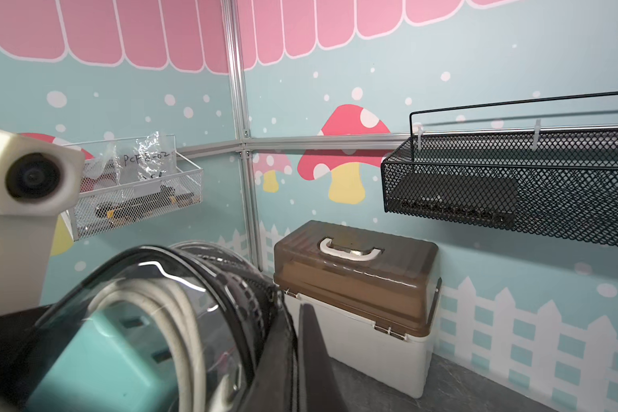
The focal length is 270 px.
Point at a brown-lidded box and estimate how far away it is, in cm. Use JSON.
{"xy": [370, 272], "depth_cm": 48.2}
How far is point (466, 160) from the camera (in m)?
0.476
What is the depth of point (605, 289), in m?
0.414
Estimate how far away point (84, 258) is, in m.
0.596
